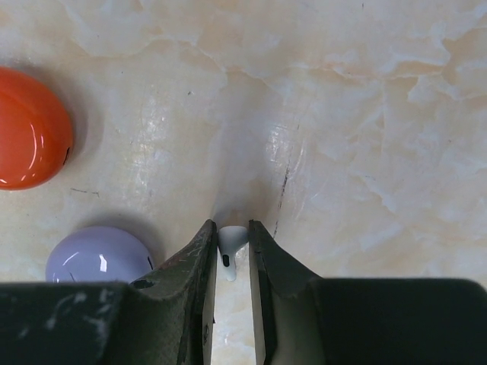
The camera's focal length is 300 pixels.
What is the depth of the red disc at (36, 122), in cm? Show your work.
Real size: about 4.2 cm
Endpoints: (36, 80), (36, 185)
Size in pixels = 185 - 80 = 105 px
Depth = focal length * real size / size in pixels = 300 * 4.2 / 105 = 12.0 cm
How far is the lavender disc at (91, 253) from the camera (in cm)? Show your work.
Real size: about 4.4 cm
Endpoints: (50, 253), (150, 254)
Size in pixels = sqrt((150 - 50)^2 + (254 - 253)^2) = 100 px
Depth = focal length * real size / size in pixels = 300 * 4.4 / 100 = 13.2 cm
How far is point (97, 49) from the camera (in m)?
0.120
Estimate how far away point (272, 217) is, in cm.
15.1
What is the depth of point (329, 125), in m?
0.136
